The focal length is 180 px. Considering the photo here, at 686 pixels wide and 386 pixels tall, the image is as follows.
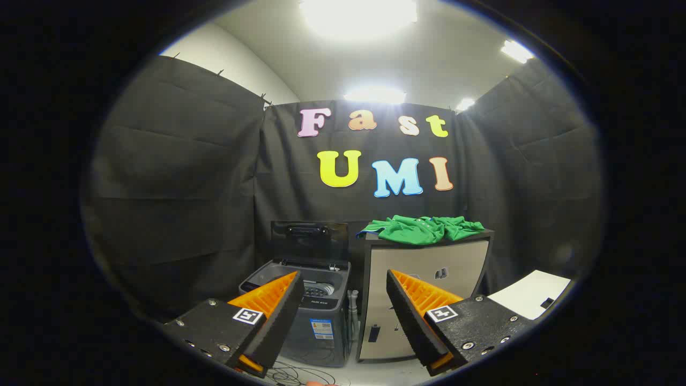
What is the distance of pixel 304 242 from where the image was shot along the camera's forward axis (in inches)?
28.73

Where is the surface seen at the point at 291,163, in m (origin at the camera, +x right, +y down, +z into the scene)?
(-0.398, -0.307, 1.199)

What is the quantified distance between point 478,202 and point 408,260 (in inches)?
41.22

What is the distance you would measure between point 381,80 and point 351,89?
1.634ft

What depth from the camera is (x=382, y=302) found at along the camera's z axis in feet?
1.38

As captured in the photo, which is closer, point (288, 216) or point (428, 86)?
point (288, 216)

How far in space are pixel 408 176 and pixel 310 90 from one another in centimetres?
220.9

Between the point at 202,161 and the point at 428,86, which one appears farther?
the point at 428,86

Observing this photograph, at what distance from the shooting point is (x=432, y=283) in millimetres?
403

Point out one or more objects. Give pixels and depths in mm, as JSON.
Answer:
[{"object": "washing machine", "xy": [314, 300], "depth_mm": 458}, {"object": "green clothes", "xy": [426, 229], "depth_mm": 453}, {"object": "cabinet", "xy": [429, 268], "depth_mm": 406}]

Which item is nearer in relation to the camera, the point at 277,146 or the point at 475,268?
the point at 475,268

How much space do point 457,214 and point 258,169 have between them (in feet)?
5.02

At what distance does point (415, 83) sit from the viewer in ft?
6.27

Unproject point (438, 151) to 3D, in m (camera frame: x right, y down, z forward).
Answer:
(0.755, -0.457, 1.257)

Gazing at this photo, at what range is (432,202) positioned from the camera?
1.19 metres

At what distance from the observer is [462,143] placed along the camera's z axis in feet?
4.06

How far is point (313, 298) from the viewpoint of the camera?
46.6cm

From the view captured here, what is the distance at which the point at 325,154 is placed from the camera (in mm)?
1262
